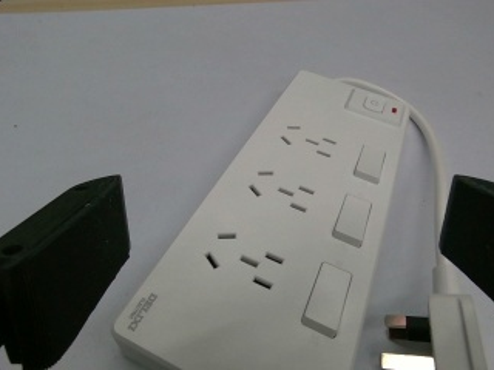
If the arm on the image's left takes whichever of the two is further left, which does it take, the plug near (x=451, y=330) or the switch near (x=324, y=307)?
The switch
If the image were flipped top to bottom before planning, on which side, left or right, would the plug appear?
Right
Sweeping the power strip away from the switch means moving it which way in the image, right or left?
Left
